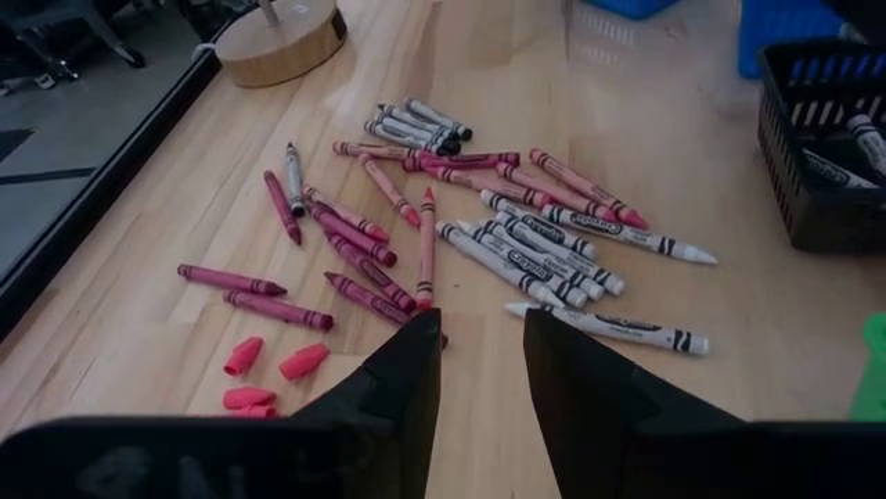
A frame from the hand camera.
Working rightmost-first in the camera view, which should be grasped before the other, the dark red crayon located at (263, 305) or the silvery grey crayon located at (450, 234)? the silvery grey crayon
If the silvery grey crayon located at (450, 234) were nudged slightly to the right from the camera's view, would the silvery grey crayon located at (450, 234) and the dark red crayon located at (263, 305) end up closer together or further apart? further apart
